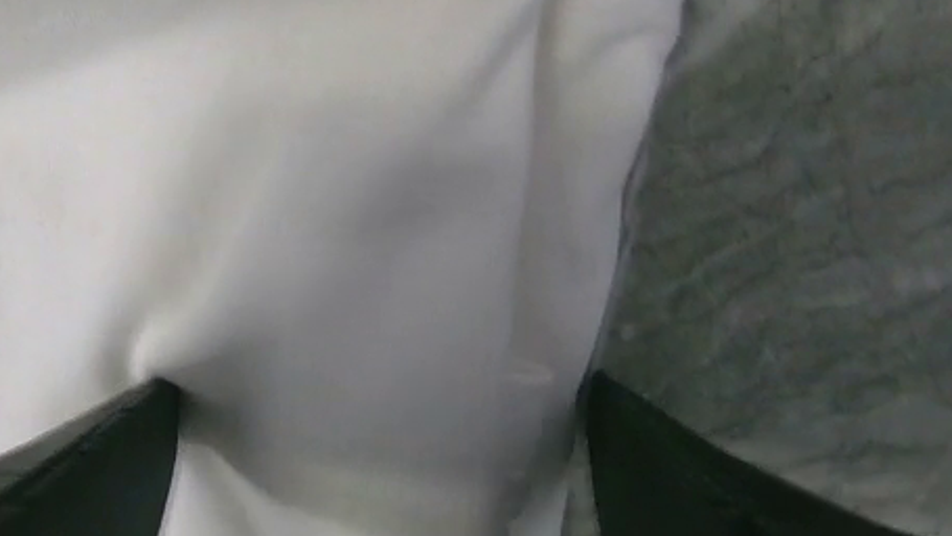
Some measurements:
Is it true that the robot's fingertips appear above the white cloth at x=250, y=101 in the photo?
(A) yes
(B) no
B

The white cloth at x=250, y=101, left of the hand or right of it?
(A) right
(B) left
B

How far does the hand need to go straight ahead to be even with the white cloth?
1.9 centimetres.

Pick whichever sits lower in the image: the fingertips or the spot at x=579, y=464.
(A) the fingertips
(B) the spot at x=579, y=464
B

